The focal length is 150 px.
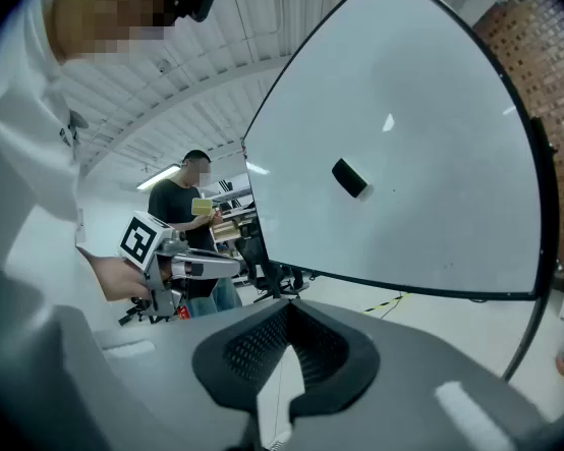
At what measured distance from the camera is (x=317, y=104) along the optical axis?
417 millimetres

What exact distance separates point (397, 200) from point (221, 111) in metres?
2.512

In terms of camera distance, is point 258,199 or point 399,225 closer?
point 399,225

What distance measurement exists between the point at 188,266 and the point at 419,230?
0.448m

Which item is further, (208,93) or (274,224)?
(208,93)

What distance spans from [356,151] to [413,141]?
0.148 m

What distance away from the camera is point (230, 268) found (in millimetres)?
215

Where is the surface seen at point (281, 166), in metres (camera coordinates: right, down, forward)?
(-0.004, -0.270, 0.675)

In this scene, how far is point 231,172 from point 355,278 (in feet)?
11.464

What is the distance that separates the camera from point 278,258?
3.005 ft

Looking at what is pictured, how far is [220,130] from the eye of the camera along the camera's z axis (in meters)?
2.313

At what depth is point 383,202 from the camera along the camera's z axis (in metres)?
0.334

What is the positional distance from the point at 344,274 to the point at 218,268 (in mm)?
433

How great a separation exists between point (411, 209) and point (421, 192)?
0.043 meters

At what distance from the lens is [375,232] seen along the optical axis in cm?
37.1

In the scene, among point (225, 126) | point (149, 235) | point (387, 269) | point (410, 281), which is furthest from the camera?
point (225, 126)

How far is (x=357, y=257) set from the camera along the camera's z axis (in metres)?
0.435

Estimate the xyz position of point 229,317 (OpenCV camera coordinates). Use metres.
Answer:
(-0.028, 0.048, 0.072)

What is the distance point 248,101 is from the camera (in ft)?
5.885

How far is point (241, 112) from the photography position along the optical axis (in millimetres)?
1999

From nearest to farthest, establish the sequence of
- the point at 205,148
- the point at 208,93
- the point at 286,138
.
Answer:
the point at 286,138, the point at 208,93, the point at 205,148

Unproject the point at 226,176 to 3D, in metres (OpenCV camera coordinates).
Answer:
(-1.292, -1.121, 3.375)

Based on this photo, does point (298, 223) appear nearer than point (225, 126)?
Yes
